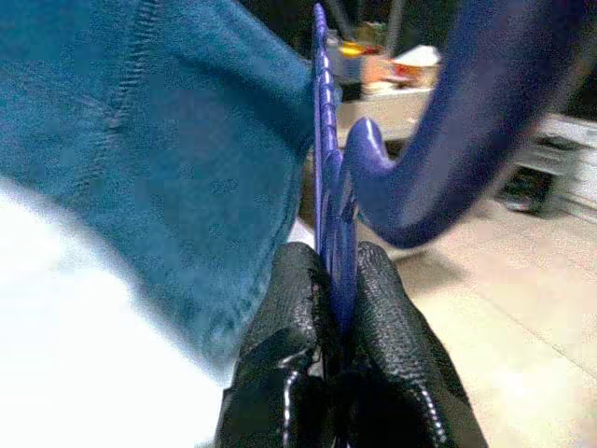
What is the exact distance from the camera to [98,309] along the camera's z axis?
0.823 ft

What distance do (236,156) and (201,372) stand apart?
0.123 m

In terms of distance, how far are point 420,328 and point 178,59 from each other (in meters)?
0.191

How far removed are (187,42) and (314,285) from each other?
17.6cm

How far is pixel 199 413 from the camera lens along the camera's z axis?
7.52 inches

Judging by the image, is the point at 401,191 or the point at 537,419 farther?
the point at 537,419

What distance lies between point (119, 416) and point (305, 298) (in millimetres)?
172

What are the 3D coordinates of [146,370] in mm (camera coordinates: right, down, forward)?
(-85, 83, 212)

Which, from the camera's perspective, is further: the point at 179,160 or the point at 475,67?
the point at 179,160

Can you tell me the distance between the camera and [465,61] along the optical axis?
0.048 metres

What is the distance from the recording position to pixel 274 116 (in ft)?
0.702

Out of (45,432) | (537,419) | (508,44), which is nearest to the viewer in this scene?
(508,44)

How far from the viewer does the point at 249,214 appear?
22.3cm

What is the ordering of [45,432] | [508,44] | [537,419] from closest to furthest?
[508,44] → [45,432] → [537,419]

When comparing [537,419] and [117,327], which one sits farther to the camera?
[537,419]

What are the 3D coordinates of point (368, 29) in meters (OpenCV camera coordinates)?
(0.187, -0.510, 1.000)

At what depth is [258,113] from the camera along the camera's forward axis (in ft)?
0.698

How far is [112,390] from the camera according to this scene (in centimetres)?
19.9

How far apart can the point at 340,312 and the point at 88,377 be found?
19.6 cm

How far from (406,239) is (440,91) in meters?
0.021

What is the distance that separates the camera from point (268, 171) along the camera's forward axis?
22.2 centimetres

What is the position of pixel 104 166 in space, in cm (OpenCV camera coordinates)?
(-10.7, -3.0, 20.8)

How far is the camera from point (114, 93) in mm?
202
